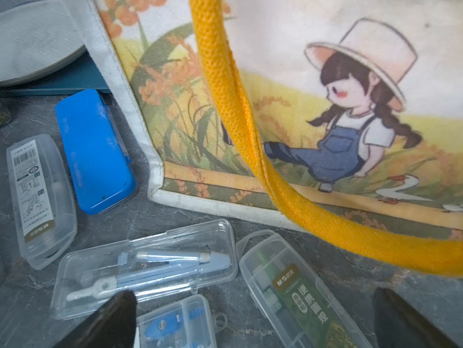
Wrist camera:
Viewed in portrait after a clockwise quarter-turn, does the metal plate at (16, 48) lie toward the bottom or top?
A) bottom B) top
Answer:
B) top
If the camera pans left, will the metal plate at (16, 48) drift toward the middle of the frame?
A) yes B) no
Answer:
A) yes
